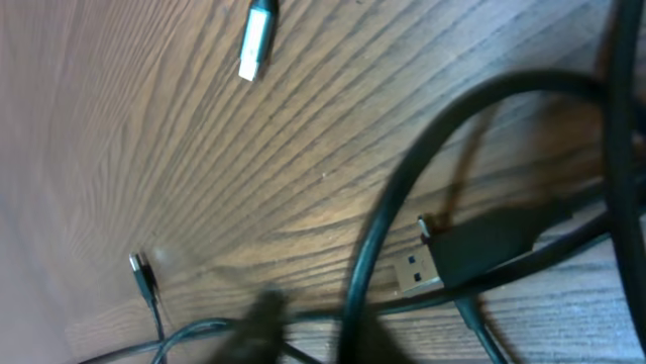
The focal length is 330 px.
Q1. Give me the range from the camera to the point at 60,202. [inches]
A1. 16.3 in

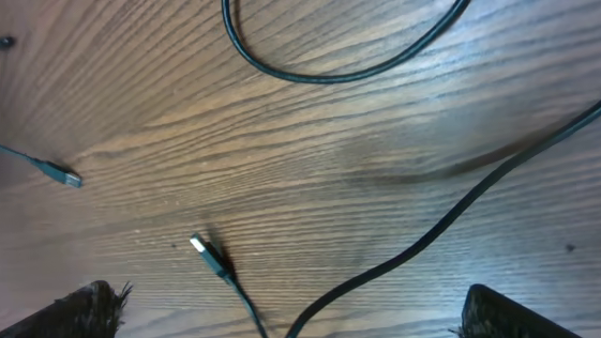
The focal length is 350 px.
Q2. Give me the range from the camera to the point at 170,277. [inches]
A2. 12.1 in

